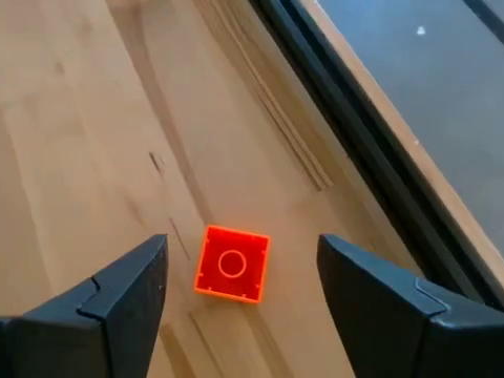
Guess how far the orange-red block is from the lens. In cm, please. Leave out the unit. 16.5
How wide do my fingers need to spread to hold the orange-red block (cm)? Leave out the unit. 3.1
